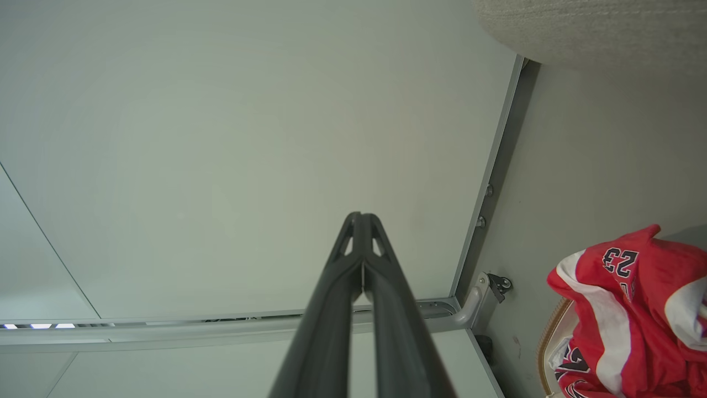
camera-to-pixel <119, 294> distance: 31.1 in
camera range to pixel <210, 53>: 20.8 in
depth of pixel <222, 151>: 24.5 in
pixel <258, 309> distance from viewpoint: 34.9 in
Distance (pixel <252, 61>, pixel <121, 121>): 12.5 in
